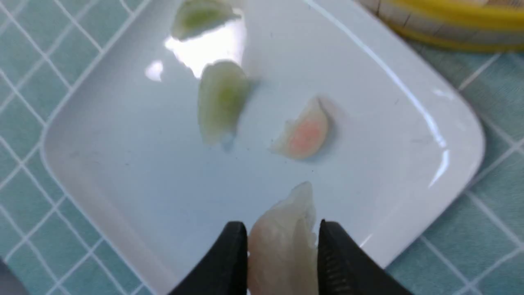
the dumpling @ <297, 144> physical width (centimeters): 3
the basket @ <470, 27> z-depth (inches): 8
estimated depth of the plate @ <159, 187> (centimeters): 30
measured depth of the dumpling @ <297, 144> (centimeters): 27
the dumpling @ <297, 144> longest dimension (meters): 0.04
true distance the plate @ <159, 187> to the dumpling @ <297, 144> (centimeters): 12
